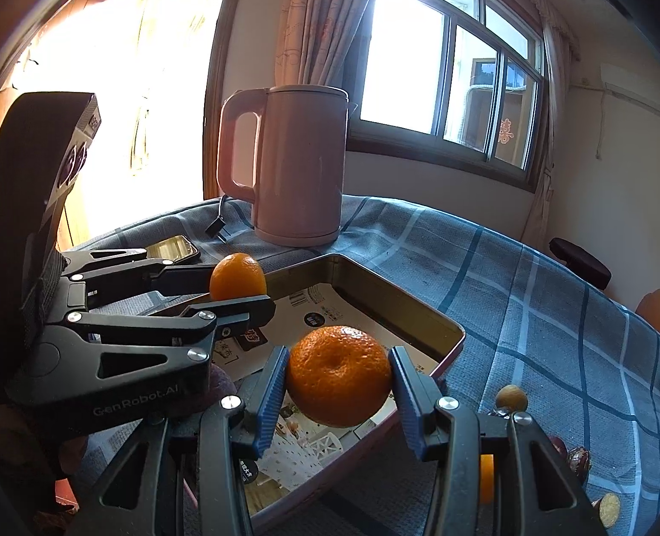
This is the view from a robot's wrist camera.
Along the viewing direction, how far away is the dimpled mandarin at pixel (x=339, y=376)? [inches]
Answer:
roughly 3.7 inches
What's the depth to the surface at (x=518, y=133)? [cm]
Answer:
roughly 149.7 centimetres
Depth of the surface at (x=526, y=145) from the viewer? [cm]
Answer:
roughly 151.7 centimetres
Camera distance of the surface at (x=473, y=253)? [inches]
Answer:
roughly 13.2 inches
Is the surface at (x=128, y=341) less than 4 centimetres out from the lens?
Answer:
no
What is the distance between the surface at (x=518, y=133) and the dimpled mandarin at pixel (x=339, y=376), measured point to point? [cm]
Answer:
roughly 235.9 centimetres
